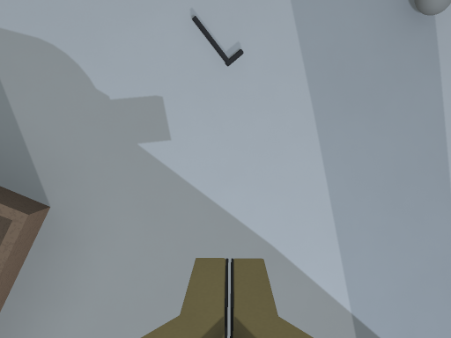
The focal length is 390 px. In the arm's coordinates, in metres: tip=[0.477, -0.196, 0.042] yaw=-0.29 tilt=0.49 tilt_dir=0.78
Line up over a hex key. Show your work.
Hex key: at (215, 44)
Going straight down, the gripper lands at: (183, 235)
Gap right in the image ≈ 0.017 m
Gap up in the image ≈ 0.110 m
Image right, in the arm's axes = (cos(yaw), sin(yaw)) = (cos(-0.29), sin(-0.29)) = (0.958, -0.286)
Image up, in the arm's axes = (-sin(yaw), cos(yaw)) = (0.286, 0.958)
Move = gap right × image right + gap up × image up = 0.017 × (0.958, -0.286) + 0.110 × (0.286, 0.958) = (0.048, 0.101) m
New position = tip + move = (0.477, -0.196) + (0.048, 0.101) = (0.525, -0.095) m
Length of the move = √(0.048² + 0.101²) = 0.112 m
Already lined up (within 0.02 m)? 0.112 ≥ 0.02, so no
